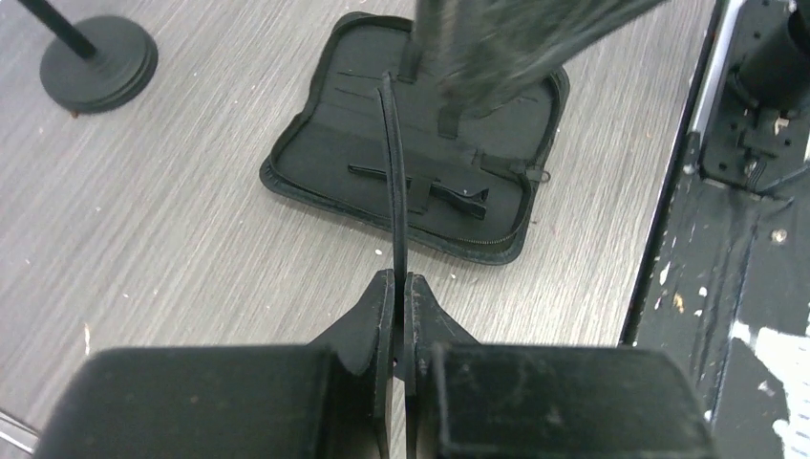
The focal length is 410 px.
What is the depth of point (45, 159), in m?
0.381
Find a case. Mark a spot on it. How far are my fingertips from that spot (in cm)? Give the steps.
Where the fingertips would meet: at (396, 281), depth ≈ 14.9 cm
Case: at (477, 153), depth ≈ 34.7 cm
Forward = object depth − fingertip depth = 34.7 − 14.9 = 19.8 cm
Right of the fingertips ≈ 6.4 cm
Down from the fingertips ≈ -8.3 cm
Distance = √(forward² + right² + down²) = √(19.8² + 6.4² + (-8.3)²) = 22.4 cm
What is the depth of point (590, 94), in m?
0.366
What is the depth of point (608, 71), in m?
0.373
